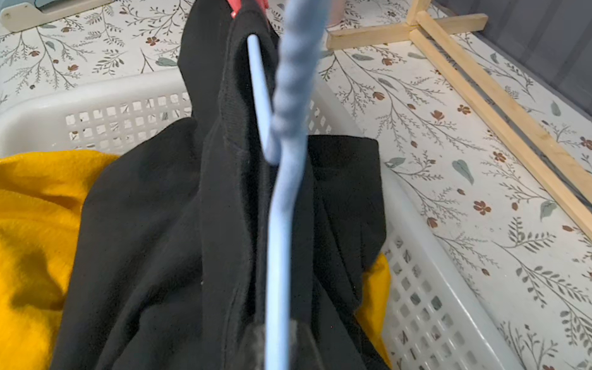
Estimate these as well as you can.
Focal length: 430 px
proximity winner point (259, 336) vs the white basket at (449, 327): Point (259, 336)
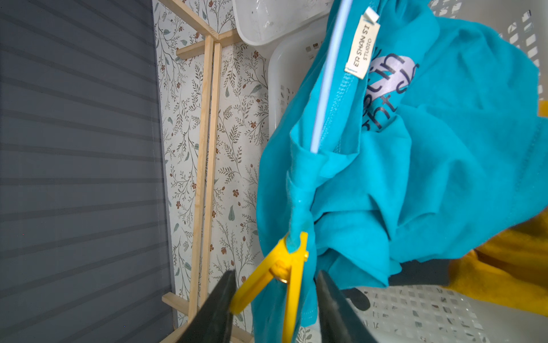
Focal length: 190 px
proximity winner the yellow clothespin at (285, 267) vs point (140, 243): The yellow clothespin at (285, 267)
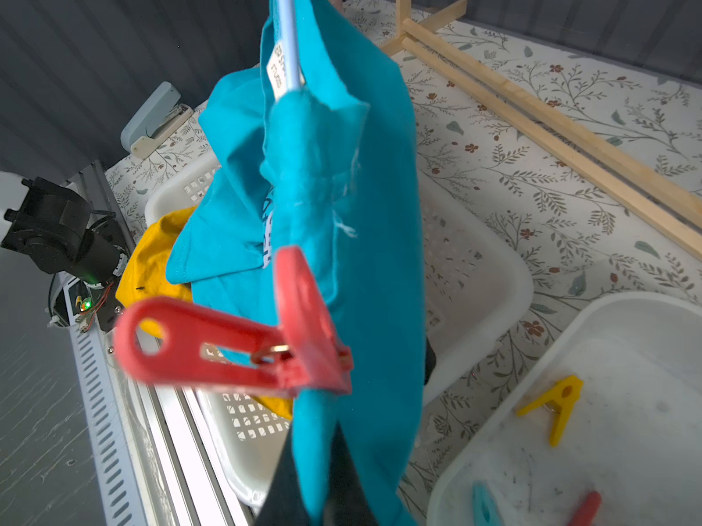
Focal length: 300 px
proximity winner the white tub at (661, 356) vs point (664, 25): The white tub at (661, 356)
